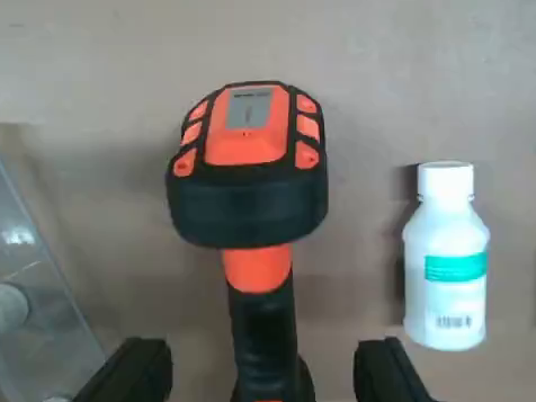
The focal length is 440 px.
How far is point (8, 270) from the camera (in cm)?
26.9
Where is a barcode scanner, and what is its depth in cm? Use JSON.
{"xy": [247, 179], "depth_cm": 16.3}
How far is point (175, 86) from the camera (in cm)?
24.4
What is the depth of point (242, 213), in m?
0.163
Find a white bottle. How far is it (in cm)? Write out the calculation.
Position in the image: (447, 238)
Edges: (404, 256), (487, 256)
Apparent size = 487 - 404 = 83 px
True size ~ 4.2 cm
Distance from the camera = focal length * true size / apparent size = 440 * 4.2 / 83 = 22.3 cm
